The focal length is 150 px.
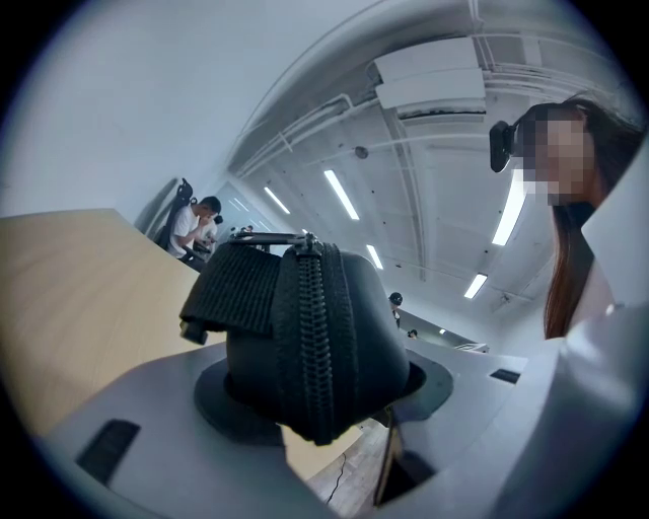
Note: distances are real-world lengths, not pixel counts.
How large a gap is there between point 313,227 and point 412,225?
3.964m

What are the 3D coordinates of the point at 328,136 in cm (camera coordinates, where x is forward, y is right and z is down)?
(256.4, 4.1, -237.9)

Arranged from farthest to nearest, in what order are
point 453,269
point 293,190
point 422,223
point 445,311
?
point 293,190 > point 445,311 > point 453,269 > point 422,223

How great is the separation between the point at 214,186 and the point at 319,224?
3.971 metres

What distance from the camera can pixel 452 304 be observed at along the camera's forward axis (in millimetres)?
3787

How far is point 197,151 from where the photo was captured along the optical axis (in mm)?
948

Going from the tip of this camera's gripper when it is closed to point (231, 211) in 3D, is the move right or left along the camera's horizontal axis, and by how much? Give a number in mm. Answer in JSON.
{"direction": "left", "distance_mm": 3087}

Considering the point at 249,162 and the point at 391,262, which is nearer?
the point at 249,162

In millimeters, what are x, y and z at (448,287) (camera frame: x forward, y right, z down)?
(3895, 3723, 923)

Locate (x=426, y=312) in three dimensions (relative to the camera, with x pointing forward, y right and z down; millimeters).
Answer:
(4148, 3134, 1743)

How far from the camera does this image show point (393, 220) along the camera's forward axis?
3.398m

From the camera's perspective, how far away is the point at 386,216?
343.4 cm

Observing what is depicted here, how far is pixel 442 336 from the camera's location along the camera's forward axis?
378.6 cm

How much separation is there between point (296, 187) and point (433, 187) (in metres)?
4.004

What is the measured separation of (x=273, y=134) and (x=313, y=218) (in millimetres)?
3433

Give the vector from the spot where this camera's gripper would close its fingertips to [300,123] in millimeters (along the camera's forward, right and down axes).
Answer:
(1576, -352, -1881)

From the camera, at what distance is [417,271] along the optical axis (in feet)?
14.393

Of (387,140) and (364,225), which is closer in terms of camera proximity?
(387,140)

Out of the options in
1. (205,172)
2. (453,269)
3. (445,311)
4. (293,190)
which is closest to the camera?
(205,172)

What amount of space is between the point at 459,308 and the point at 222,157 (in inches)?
266.47

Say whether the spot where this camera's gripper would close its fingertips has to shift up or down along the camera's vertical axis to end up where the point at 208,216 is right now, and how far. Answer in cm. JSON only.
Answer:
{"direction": "up", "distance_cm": 45.6}

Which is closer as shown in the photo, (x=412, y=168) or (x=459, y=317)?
(x=412, y=168)

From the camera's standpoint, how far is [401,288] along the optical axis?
487.0 cm

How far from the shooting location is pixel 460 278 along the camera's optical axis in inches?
128.75

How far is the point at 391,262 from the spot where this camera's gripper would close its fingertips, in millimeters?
5128

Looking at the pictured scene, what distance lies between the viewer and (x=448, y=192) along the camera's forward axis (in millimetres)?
1979

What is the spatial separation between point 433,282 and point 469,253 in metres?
1.876
